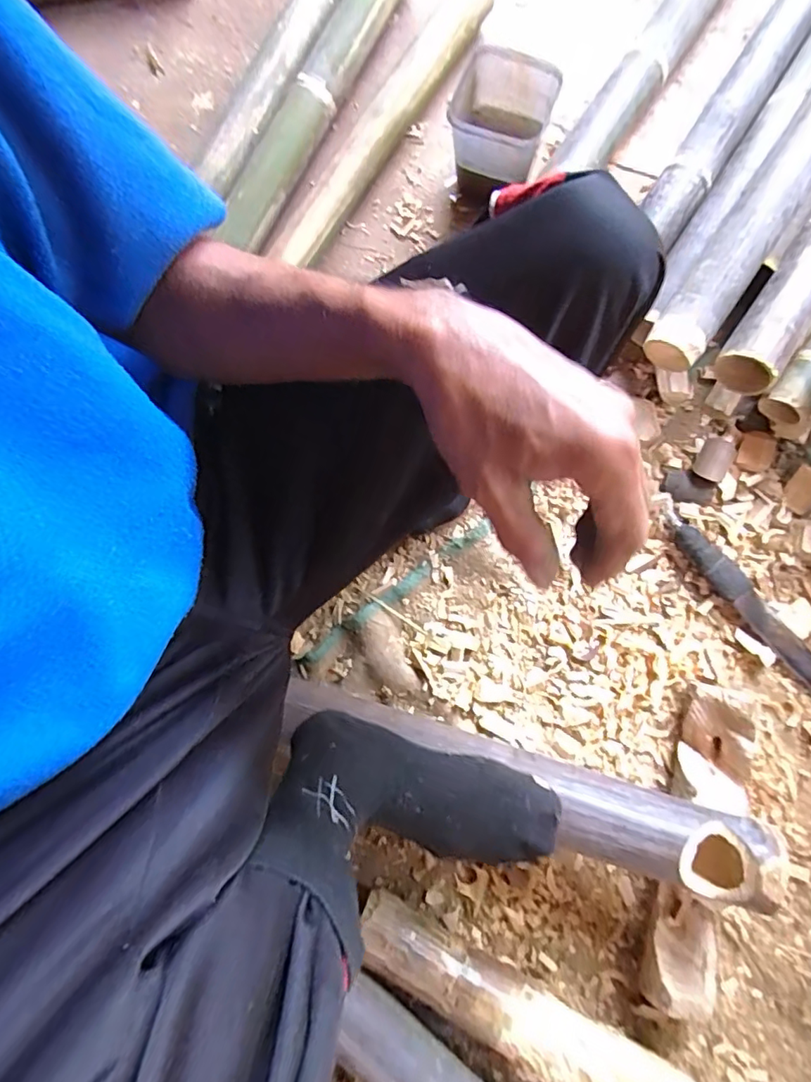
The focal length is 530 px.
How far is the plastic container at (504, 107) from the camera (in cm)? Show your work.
Endpoints: (505, 47), (457, 182)
True size ~ 17.3 cm
Size in the image = sqrt((505 - 457)**2 + (182 - 47)**2) = 143 px
Depth = focal length * true size / size in the image = 530 * 17.3 / 143 = 64.1 cm
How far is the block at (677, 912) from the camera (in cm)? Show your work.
Endpoints: (725, 698), (673, 1020)
True size ~ 33.6 cm
Size in the image = sqrt((725 - 673)**2 + (1020 - 698)**2) = 326 px
Depth = focal length * true size / size in the image = 530 * 33.6 / 326 = 54.6 cm
